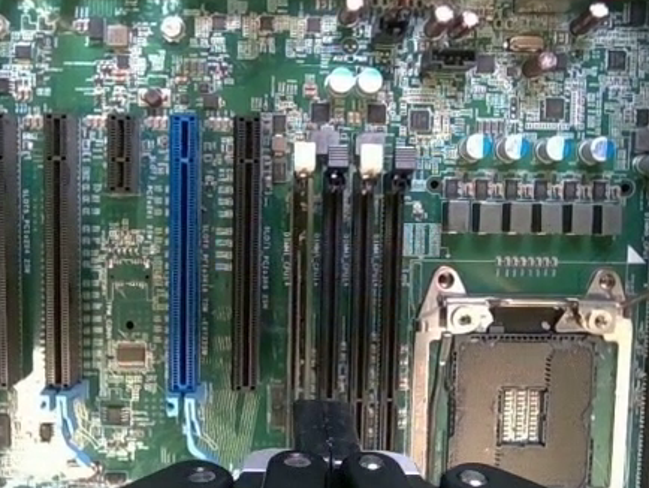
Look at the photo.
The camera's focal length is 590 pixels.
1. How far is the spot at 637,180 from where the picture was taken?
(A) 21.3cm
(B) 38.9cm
A
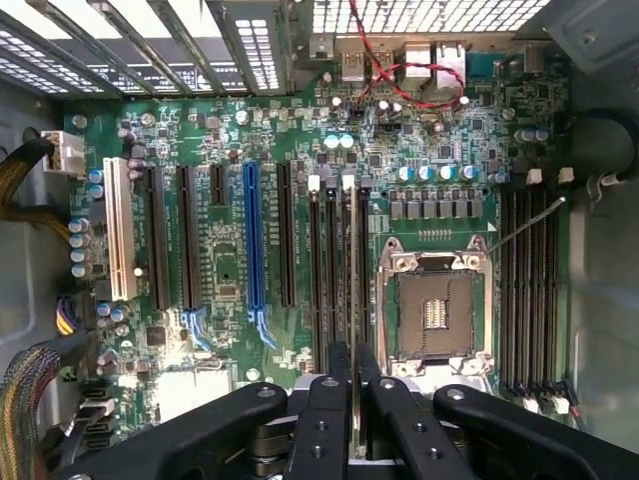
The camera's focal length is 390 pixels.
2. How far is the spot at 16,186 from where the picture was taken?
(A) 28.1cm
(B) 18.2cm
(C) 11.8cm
B
